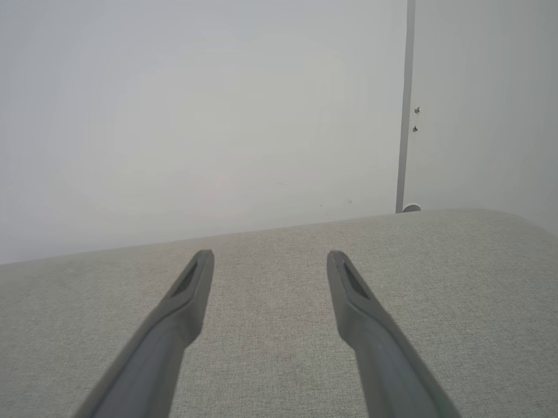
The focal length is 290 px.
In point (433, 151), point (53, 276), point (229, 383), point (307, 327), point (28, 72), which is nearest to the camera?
point (229, 383)

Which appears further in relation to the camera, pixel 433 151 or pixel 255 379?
pixel 433 151

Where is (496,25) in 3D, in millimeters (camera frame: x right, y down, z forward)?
(417, -353, 550)

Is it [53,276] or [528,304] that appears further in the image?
[53,276]

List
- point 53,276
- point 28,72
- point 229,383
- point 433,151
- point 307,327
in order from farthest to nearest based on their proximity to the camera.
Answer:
point 433,151 > point 28,72 > point 53,276 > point 307,327 > point 229,383

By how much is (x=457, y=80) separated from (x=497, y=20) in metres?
0.12

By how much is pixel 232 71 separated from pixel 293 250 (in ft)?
1.14

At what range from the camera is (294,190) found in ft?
2.05

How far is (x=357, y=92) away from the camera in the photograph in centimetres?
54.7

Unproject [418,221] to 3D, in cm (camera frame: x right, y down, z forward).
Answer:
(20.2, 1.9, 42.7)

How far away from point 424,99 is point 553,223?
0.52m

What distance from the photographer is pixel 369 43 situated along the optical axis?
0.51m

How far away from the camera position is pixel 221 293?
32.5cm

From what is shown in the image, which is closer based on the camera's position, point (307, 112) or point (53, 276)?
point (53, 276)

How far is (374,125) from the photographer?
0.57 metres

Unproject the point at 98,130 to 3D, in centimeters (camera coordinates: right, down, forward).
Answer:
(-35.5, -15.4, 54.9)

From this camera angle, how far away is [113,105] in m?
0.53

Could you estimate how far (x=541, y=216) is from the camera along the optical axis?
742mm

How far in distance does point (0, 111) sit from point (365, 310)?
75.1cm

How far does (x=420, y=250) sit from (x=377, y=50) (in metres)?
0.37

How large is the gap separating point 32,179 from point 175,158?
0.32 metres

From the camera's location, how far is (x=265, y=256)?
38.4cm

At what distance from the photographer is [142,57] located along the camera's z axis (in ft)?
1.65
